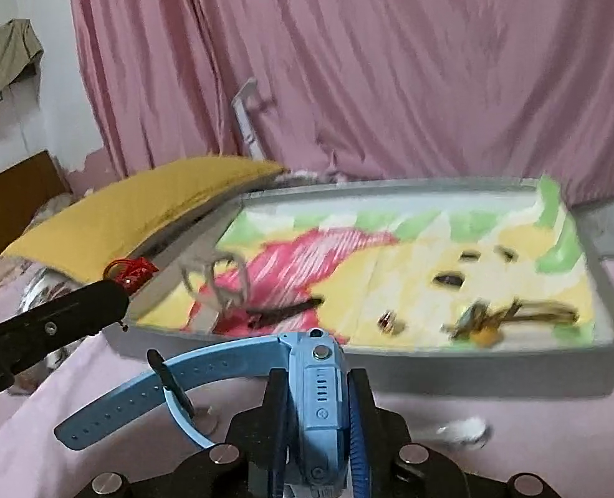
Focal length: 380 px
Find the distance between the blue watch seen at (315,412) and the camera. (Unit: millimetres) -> 100 mm from the camera.
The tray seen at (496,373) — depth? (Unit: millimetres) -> Around 157 mm.
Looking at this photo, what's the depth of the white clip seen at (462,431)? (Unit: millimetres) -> It's 150 mm away.
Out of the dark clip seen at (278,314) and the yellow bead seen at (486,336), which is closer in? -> That would be the yellow bead.
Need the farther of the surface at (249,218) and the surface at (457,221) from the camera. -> My answer is the surface at (249,218).
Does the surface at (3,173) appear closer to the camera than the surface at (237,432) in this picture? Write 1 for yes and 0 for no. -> 0
